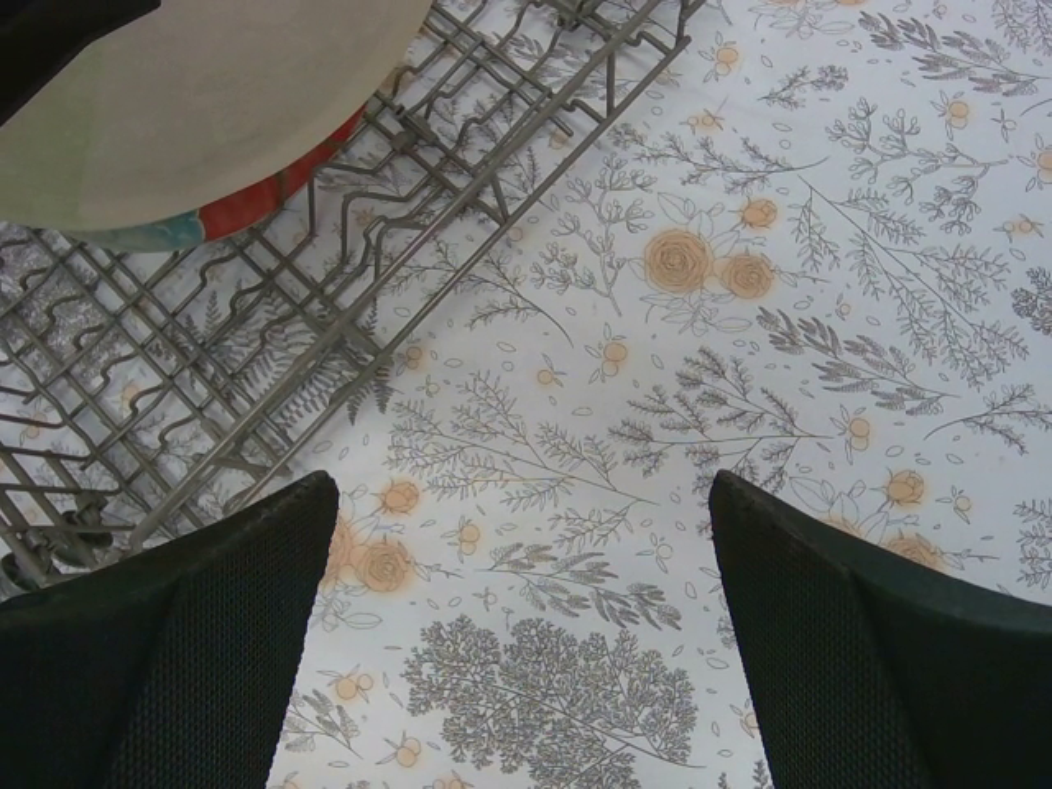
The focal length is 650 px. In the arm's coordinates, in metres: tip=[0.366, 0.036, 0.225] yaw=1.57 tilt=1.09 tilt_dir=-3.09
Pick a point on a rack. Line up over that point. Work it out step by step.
Rack: pixel (170, 382)
Going straight down, the gripper lands at: (558, 519)
Gap right in the image ≈ -0.225 m
Gap up in the image ≈ 0.077 m
Image right, in the arm's axes = (cos(yaw), sin(yaw)) = (cos(1.57), sin(1.57)) = (0.001, 1.000)
Image up, in the arm's axes = (-sin(yaw), cos(yaw)) = (-1.000, 0.001)
Move = gap right · image right + gap up · image up = -0.225 · (0.001, 1.000) + 0.077 · (-1.000, 0.001) = (-0.077, -0.225) m
New position = tip + move = (0.366, 0.036) + (-0.077, -0.225) = (0.289, -0.189) m
Length of the move = √((-0.077)² + (-0.225)²) = 0.238 m
Lined up already (within 0.02 m)? 0.238 ≥ 0.02, so no
